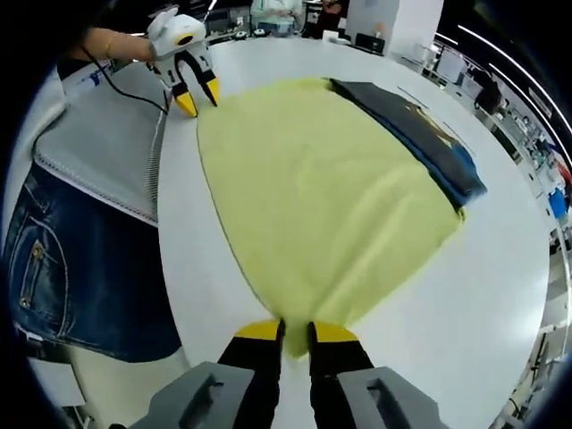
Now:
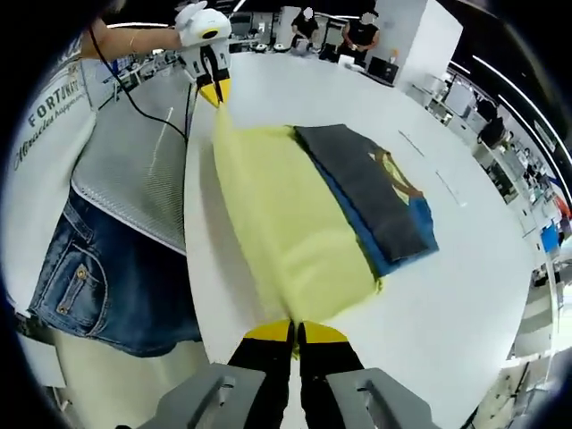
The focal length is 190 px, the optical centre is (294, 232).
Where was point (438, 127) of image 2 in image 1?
[439, 92]
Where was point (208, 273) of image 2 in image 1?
[186, 244]
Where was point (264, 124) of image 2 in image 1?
[253, 89]
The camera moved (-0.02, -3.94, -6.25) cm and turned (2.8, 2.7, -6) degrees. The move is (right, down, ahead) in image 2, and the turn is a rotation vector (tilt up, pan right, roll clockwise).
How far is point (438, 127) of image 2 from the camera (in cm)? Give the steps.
Same point in image 1: (439, 92)
Lens distortion: too large to triangulate
Estimated depth ≈ 62.1 cm
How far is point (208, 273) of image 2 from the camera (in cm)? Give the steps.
Same point in image 1: (186, 244)
Lens distortion: too large to triangulate
Estimated depth ≈ 19.9 cm
